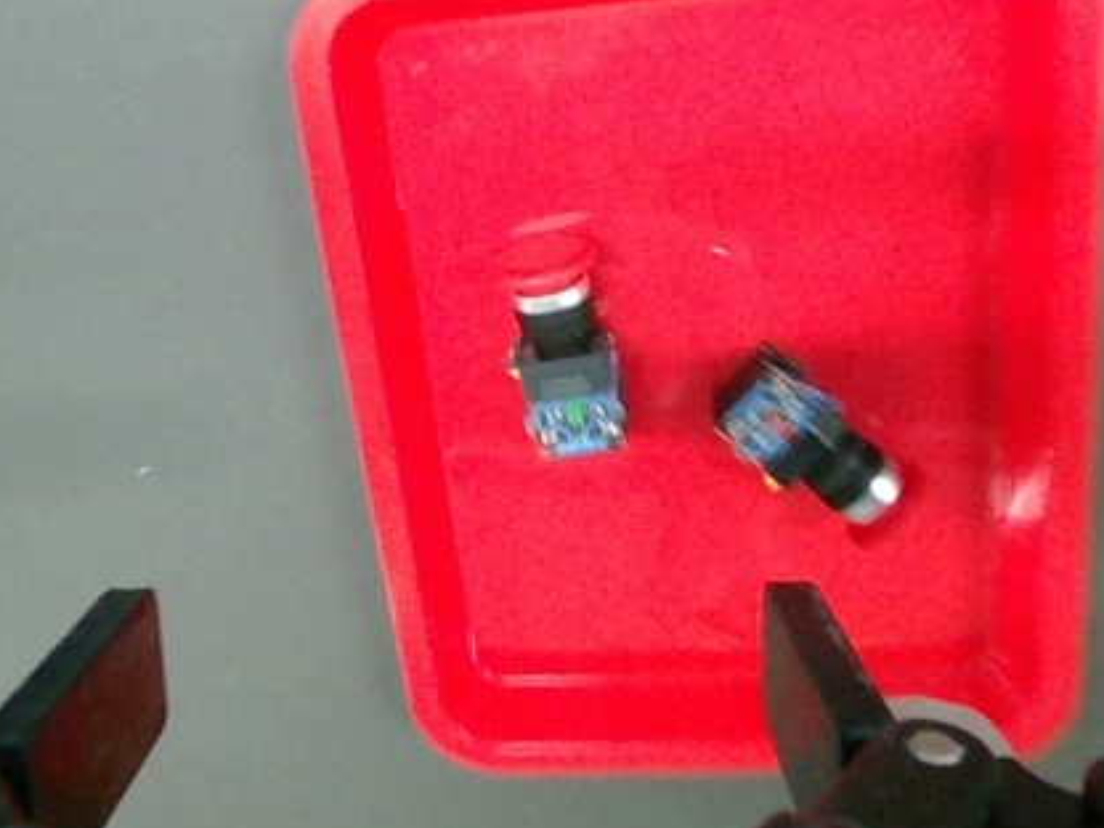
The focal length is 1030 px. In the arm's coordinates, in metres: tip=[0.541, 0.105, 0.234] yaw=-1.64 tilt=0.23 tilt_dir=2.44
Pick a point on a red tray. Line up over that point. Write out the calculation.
Red tray: pixel (821, 120)
Going straight down, the gripper lands at: (580, 283)
Gap right in the image ≈ 0.083 m
Gap up in the image ≈ 0.054 m
Image right, in the arm's axes = (cos(yaw), sin(yaw)) = (cos(-1.64), sin(-1.64)) = (-0.069, -0.998)
Image up, in the arm's axes = (-sin(yaw), cos(yaw)) = (0.998, -0.069)
Move = gap right × image right + gap up × image up = 0.083 × (-0.069, -0.998) + 0.054 × (0.998, -0.069) = (0.048, -0.087) m
New position = tip + move = (0.541, 0.105) + (0.048, -0.087) = (0.589, 0.018) m
Length of the move = √(0.048² + (-0.087)²) = 0.099 m
Lined up already (within 0.02 m)? 0.099 ≥ 0.02, so no
